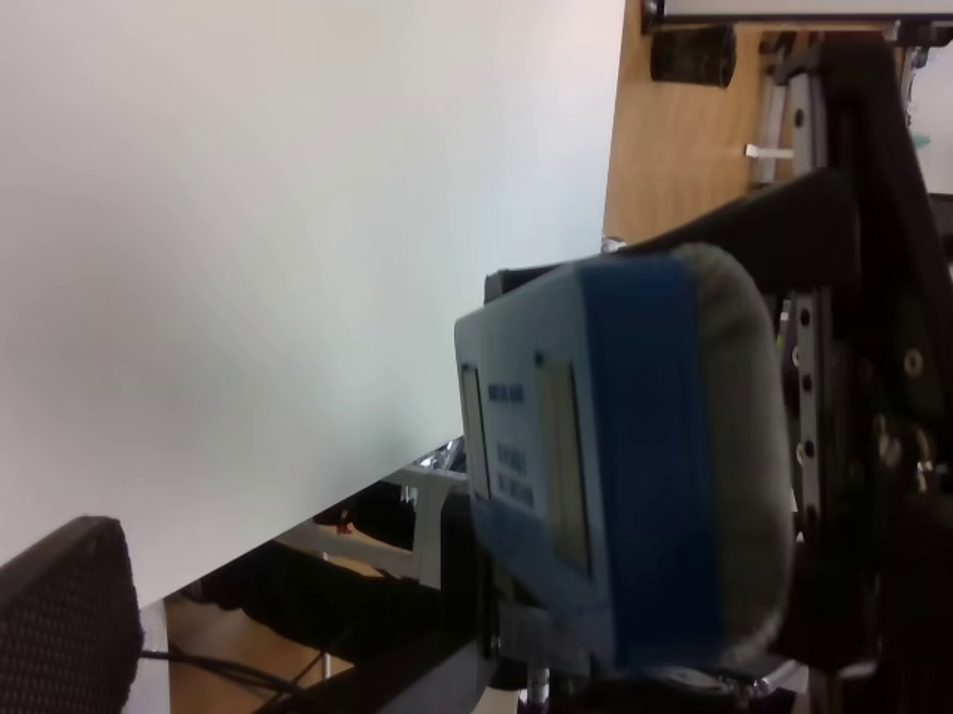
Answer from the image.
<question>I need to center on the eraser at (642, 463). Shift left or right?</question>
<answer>Right</answer>
